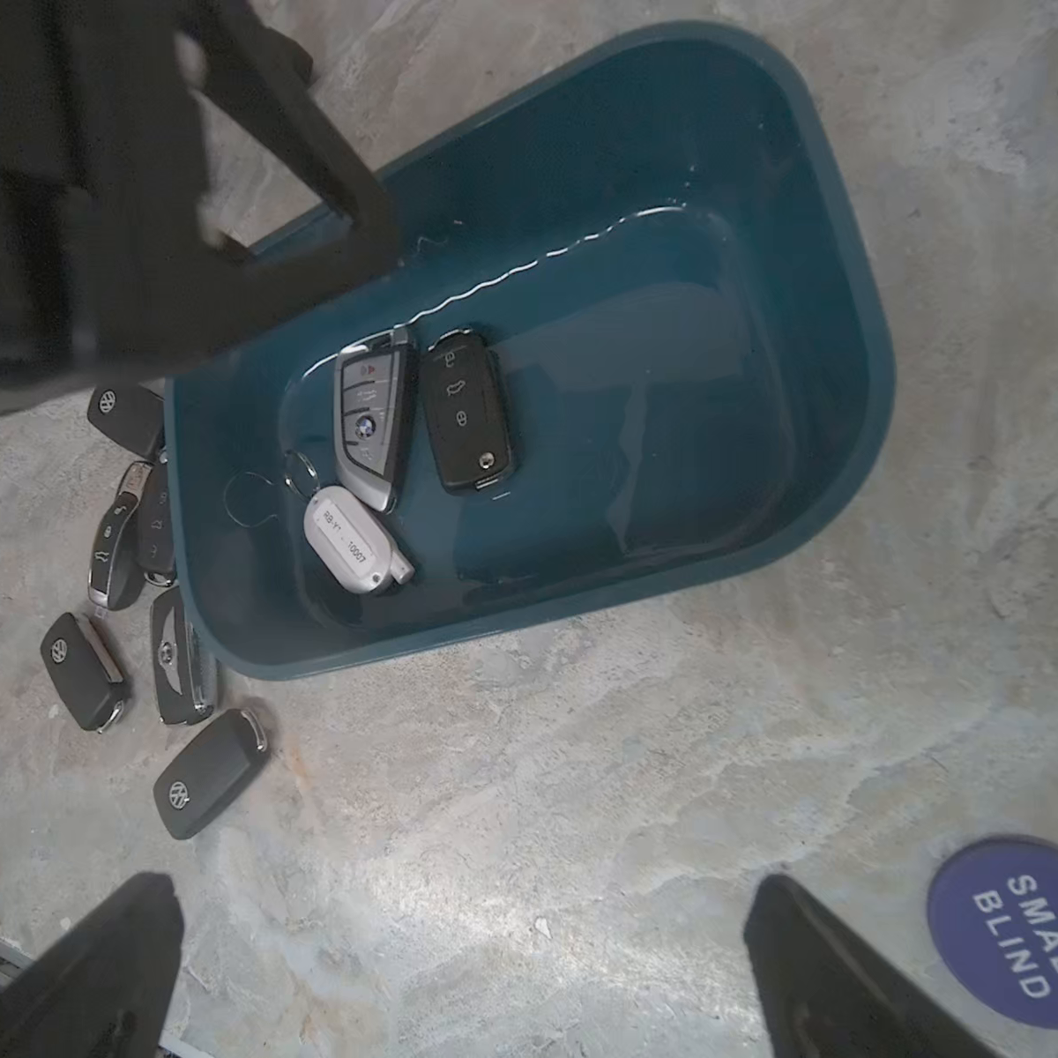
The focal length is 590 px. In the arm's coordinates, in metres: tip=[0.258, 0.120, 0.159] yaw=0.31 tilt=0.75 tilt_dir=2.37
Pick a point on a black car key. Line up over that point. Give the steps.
Black car key: at (468, 410)
Spot straight below the gripper: (617, 761)
Error right in the image ~ -0.052 m
Error up in the image ~ 0.132 m
Image right, in the arm's axes = (cos(yaw), sin(yaw)) = (cos(0.31), sin(0.31)) = (0.952, 0.305)
Image up, in the arm's axes = (-sin(yaw), cos(yaw)) = (-0.305, 0.952)
Move = error right * image right + error up * image up = -0.052 * (0.952, 0.305) + 0.132 * (-0.305, 0.952) = (-0.090, 0.110) m
Target = tip + move = (0.258, 0.120) + (-0.090, 0.110) = (0.168, 0.230) m
Distance to move = sqrt((-0.090)**2 + 0.110**2) = 0.142 m
Lined up before moving (within 0.02 m)? 0.142 >= 0.02, so no
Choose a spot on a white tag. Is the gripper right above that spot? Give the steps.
White tag: at (352, 539)
Spot straight below the gripper: (617, 761)
Error right in the image ~ -0.111 m
Error up in the image ~ 0.086 m
Image right, in the arm's axes = (cos(yaw), sin(yaw)) = (cos(0.31), sin(0.31)) = (0.952, 0.305)
Image up, in the arm's axes = (-sin(yaw), cos(yaw)) = (-0.305, 0.952)
Move = error right * image right + error up * image up = -0.111 * (0.952, 0.305) + 0.086 * (-0.305, 0.952) = (-0.132, 0.048) m
Target = tip + move = (0.258, 0.120) + (-0.132, 0.048) = (0.126, 0.168) m
Distance to move = sqrt((-0.132)**2 + 0.048**2) = 0.140 m
Lined up (within 0.02 m)? 0.140 >= 0.02, so no
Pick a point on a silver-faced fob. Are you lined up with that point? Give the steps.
Silver-faced fob: at (371, 422)
Spot straight below the gripper: (617, 761)
Error right in the image ~ -0.102 m
Error up in the image ~ 0.135 m
Image right, in the arm's axes = (cos(yaw), sin(yaw)) = (cos(0.31), sin(0.31)) = (0.952, 0.305)
Image up, in the arm's axes = (-sin(yaw), cos(yaw)) = (-0.305, 0.952)
Move = error right * image right + error up * image up = -0.102 * (0.952, 0.305) + 0.135 * (-0.305, 0.952) = (-0.138, 0.097) m
Target = tip + move = (0.258, 0.120) + (-0.138, 0.097) = (0.120, 0.217) m
Distance to move = sqrt((-0.138)**2 + 0.097**2) = 0.169 m
Lined up (within 0.02 m)? 0.169 >= 0.02, so no
